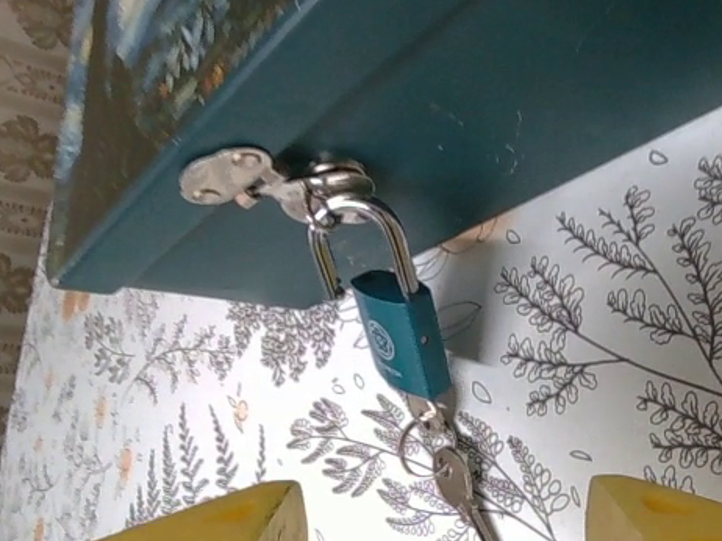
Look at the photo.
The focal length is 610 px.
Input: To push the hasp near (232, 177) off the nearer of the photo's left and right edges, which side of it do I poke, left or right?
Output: right
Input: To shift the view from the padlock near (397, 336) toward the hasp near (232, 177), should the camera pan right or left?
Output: left
